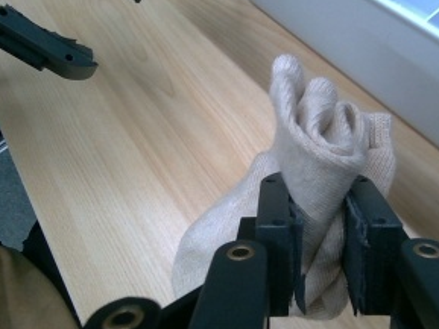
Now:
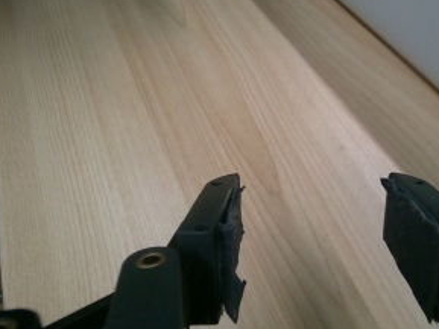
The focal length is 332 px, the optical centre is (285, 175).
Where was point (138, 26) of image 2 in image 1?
[135, 104]
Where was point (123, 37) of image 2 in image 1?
[125, 118]
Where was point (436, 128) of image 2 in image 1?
[409, 158]
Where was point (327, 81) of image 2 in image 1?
hidden
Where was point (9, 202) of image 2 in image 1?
[80, 291]
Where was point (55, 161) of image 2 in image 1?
[103, 249]
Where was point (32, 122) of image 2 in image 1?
[74, 216]
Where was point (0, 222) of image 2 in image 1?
[78, 309]
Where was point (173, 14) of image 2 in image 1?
[162, 85]
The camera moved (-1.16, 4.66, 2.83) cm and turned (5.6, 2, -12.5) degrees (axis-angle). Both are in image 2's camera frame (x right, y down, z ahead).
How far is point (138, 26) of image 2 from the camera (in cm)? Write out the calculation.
Same point in image 1: (135, 104)
Lens distortion: small
Corrected for the turn = (135, 104) rotated by (-5.6, -2, 12.5) degrees = (140, 105)
Shift in y = 105 - 26 = 79 px
Pixels from centre = 105 - 175 = -70 px
Depth = (focal length * move down - pixels from centre * move ahead) / shift = (332 * 4.66 - (-70) * 2.83) / 79 = (1547.12 - (-198.1)) / 79 = 1745.22 / 79 = 22.1 cm
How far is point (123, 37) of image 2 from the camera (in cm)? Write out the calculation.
Same point in image 1: (125, 118)
Lens distortion: small
Corrected for the turn = (125, 118) rotated by (-5.6, -2, 12.5) degrees = (126, 116)
Shift in y = 116 - 37 = 79 px
Pixels from centre = 116 - 175 = -59 px
Depth = (focal length * move down - pixels from centre * move ahead) / shift = (332 * 4.66 - (-59) * 2.83) / 79 = (1547.12 - (-166.97)) / 79 = 1714.09 / 79 = 21.7 cm
